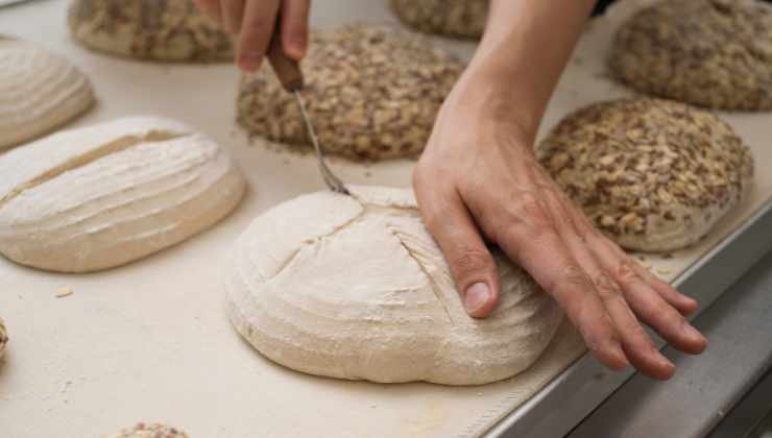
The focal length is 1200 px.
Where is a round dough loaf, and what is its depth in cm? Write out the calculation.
Position in the image: (375, 295)
Edge pixels: (234, 258), (547, 342)
Span in pixels = √((547 − 234)² + (342 − 258)²) = 324 px
Physical span ≈ 22.2 cm
Depth = focal length × physical span ÷ span in pixels = 1200 × 22.2 ÷ 324 = 82.2 cm
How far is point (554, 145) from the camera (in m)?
1.031
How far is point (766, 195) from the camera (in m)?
1.038
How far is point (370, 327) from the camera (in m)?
0.802
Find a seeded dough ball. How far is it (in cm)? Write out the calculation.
Position in the image: (355, 93)
Edge pixels: (238, 112), (459, 74)
Span in pixels = √((459 − 238)² + (112 − 74)²) = 224 px
Physical span ≈ 20.8 cm
Depth = focal length × physical span ÷ span in pixels = 1200 × 20.8 ÷ 224 = 111.4 cm
